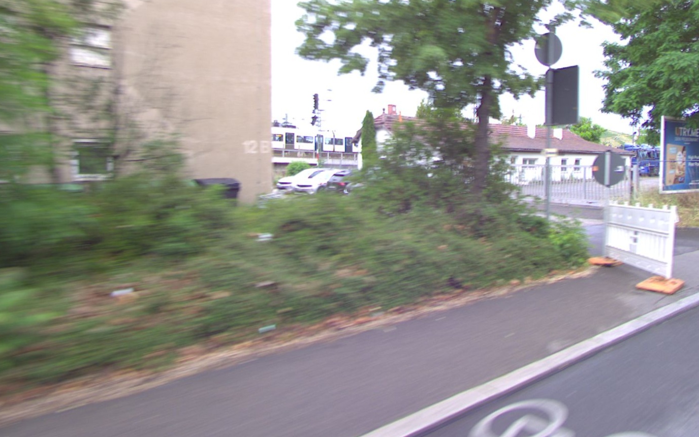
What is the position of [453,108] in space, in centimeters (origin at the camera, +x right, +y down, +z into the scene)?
(236, -239, 1116)

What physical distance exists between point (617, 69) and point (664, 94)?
2593 mm

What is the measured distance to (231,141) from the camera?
53.7 ft

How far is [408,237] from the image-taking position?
6.42 metres

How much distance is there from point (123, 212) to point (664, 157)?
18764 mm

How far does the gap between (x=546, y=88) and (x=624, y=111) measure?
1364 cm

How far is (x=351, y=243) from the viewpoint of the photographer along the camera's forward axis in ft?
19.8

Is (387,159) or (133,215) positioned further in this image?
(387,159)

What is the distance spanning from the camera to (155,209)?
5.69 meters

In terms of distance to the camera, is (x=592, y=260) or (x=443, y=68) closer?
(x=443, y=68)

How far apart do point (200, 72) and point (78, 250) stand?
37.6 ft

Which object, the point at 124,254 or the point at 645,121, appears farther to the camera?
the point at 645,121

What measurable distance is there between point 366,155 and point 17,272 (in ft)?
22.1

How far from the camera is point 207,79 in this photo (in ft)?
51.4

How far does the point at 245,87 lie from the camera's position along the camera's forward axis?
1644cm

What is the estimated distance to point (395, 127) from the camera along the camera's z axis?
36.4 ft

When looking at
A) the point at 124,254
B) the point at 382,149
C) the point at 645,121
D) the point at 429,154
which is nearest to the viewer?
the point at 124,254

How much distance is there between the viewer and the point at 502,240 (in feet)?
25.1

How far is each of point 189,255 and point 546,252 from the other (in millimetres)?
5252

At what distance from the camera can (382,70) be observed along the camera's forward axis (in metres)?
8.89

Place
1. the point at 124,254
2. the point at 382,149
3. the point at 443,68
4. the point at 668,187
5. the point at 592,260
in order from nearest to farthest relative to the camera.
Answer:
the point at 124,254 < the point at 443,68 < the point at 592,260 < the point at 382,149 < the point at 668,187

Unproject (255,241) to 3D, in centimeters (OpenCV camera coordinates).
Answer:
(-107, 25, 588)

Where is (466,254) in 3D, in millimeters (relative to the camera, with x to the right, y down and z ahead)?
(1564, 458, 6722)
